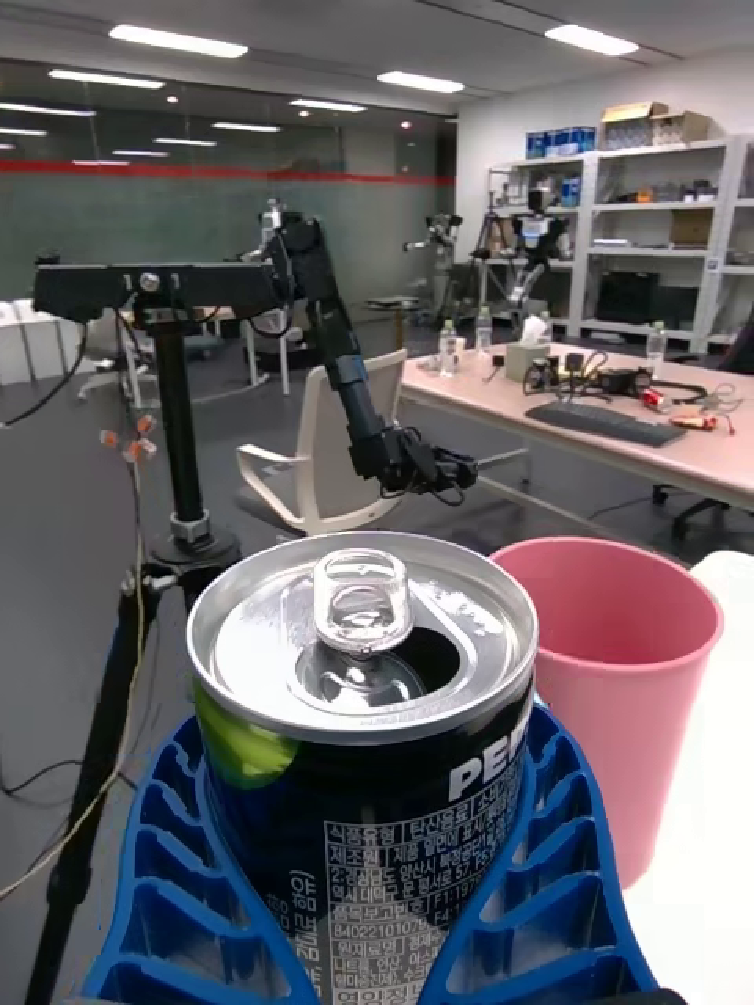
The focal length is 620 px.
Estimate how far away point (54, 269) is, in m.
0.564
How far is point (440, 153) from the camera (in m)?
7.611
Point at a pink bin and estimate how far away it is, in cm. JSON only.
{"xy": [627, 654], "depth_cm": 49.5}
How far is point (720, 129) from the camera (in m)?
6.099
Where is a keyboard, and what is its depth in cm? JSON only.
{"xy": [596, 420], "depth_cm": 177.0}
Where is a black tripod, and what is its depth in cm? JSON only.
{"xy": [192, 553], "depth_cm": 69.3}
